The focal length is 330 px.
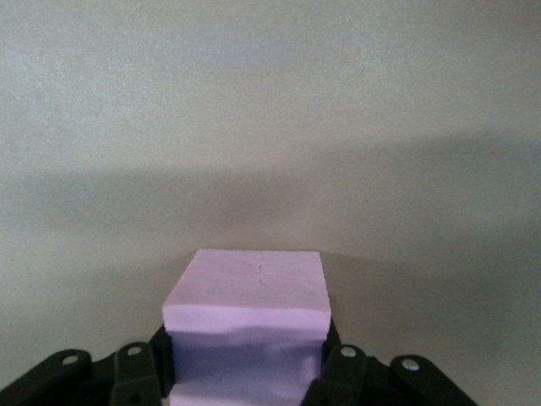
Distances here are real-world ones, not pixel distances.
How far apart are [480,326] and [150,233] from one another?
0.187m

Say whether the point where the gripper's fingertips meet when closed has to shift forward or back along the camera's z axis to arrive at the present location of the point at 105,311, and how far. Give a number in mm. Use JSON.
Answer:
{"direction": "forward", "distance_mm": 20}

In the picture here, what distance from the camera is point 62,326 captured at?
18.7 centimetres

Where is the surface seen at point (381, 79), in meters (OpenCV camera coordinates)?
(0.050, -0.059, 0.151)

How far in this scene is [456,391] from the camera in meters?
0.093

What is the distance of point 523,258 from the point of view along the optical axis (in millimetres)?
170

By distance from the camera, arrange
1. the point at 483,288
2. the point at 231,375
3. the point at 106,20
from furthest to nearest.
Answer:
the point at 483,288 → the point at 106,20 → the point at 231,375

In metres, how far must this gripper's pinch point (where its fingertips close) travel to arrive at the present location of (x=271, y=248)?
0.042

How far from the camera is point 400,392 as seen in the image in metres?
0.100

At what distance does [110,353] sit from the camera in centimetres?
19.1

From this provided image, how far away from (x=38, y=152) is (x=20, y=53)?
1.80 inches

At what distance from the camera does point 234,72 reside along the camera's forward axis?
152 mm

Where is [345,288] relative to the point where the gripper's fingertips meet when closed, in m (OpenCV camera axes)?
(0.049, -0.018, 0.012)

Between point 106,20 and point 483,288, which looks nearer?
point 106,20

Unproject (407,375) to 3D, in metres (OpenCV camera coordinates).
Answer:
(0.041, 0.052, 0.100)

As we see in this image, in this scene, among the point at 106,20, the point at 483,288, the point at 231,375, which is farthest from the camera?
the point at 483,288

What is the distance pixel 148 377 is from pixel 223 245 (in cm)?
8.6

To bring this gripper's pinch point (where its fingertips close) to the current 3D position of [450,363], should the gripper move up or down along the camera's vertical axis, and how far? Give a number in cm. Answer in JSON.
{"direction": "down", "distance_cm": 2.8}

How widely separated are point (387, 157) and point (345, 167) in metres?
0.021

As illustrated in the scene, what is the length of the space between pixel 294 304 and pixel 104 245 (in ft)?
0.370

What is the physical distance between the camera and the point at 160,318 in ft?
0.604

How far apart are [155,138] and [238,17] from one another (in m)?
0.068

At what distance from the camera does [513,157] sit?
6.23 inches

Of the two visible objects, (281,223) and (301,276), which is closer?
(301,276)

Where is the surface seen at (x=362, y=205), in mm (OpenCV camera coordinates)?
(45, -1, 166)

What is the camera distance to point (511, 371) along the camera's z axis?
18.7 cm

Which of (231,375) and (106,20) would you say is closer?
(231,375)
